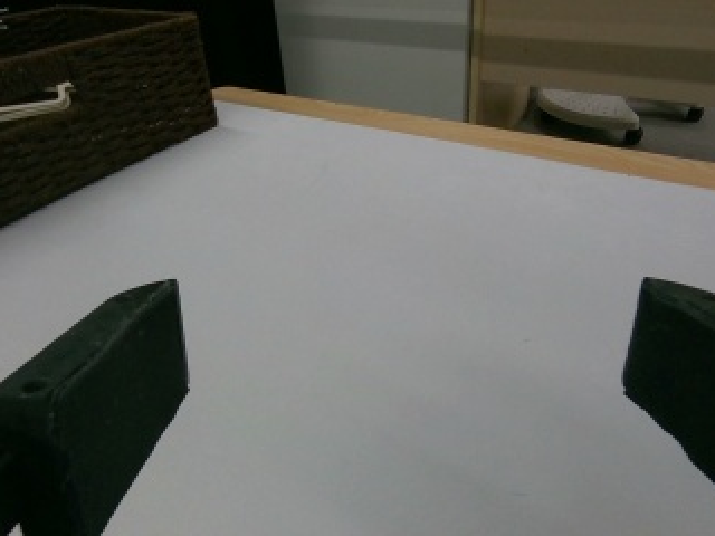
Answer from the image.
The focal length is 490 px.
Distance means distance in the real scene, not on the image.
Q1. What's the as-the-crow-flies distance from point (x=351, y=170) to point (x=374, y=425)?
A1. 27.1 centimetres

Q2. how much farther is point (x=349, y=79) compared to point (x=521, y=510)
A2. 147.9 centimetres

Q3. In this picture, how far from the camera is point (x=374, y=425)?
A3. 23.6 centimetres

Q4. Are the camera and point (x=555, y=494) more than 9 centimetres apart?
A4. yes

Q5. Is point (x=620, y=56) located more distant from the camera compared to point (x=351, y=170)?
A5. yes

Q6. Please report the distance between the lens and point (x=615, y=72).
A6. 128.4 centimetres

